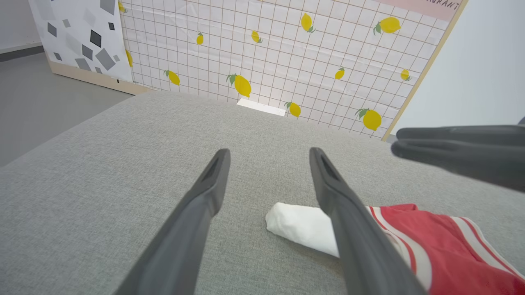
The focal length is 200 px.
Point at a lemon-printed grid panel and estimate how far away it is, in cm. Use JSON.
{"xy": [286, 49], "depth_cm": 79.1}
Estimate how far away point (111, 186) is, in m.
0.213
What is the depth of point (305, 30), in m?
0.744
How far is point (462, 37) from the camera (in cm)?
79.1
